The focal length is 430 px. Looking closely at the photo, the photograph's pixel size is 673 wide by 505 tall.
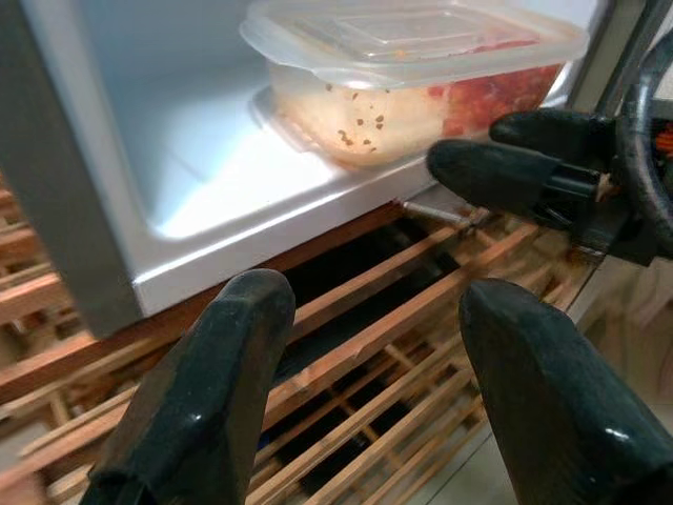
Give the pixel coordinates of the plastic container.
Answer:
(410,63)

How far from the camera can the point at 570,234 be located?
0.157 metres

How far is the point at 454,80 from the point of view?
0.201 meters

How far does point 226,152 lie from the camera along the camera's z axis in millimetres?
207

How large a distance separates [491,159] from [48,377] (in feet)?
0.642

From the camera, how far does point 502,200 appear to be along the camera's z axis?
0.575ft

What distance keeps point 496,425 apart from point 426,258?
15.2 cm

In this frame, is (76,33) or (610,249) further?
(610,249)

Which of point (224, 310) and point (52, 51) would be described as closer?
point (224, 310)

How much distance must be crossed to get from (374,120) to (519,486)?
17.7 centimetres

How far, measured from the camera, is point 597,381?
60mm

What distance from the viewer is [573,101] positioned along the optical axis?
34.7cm

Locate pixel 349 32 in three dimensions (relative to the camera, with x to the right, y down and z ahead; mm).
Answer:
(6, -133, 252)

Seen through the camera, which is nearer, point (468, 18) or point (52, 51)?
point (52, 51)

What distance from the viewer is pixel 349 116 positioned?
21.5cm

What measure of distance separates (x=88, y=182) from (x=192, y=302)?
0.243 feet

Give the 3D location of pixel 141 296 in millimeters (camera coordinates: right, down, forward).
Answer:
(-78, 16, 166)

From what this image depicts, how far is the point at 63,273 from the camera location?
0.466ft
